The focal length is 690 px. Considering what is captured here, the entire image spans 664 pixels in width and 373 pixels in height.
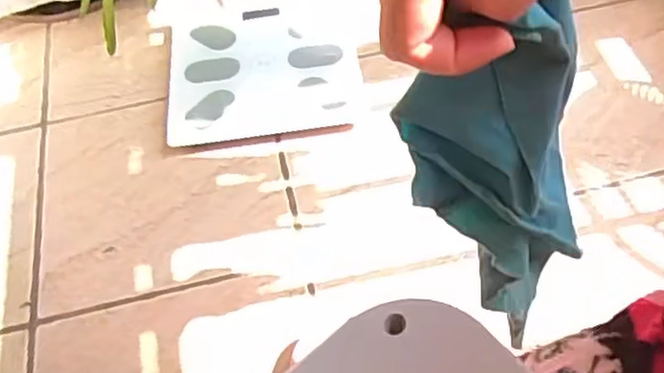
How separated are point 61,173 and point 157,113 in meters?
0.144

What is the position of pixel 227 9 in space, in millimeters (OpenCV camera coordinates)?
(-157, -266, 1042)

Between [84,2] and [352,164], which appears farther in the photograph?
[84,2]

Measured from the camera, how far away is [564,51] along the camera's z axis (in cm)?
27.4

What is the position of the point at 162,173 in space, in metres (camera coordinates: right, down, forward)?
(-0.213, -0.016, 0.883)

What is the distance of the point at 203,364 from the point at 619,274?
0.458m

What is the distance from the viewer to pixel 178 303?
0.765m

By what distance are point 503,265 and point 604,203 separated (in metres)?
0.524

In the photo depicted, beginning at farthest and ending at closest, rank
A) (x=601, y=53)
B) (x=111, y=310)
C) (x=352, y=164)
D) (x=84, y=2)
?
(x=84, y=2), (x=601, y=53), (x=352, y=164), (x=111, y=310)

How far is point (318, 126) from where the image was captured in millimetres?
889

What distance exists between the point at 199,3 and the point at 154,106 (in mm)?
207

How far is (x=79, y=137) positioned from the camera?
930 mm

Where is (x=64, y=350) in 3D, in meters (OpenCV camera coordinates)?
(-0.282, 0.173, 0.750)

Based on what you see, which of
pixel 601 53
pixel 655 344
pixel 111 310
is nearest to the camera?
pixel 655 344

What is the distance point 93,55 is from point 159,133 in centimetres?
20.9

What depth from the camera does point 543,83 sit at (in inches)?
11.15

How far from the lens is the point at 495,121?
0.294 m

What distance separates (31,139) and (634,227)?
0.763m

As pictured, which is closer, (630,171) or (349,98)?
(630,171)

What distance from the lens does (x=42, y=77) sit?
3.282 ft

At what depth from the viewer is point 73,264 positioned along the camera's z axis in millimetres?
811

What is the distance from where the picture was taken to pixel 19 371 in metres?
0.736
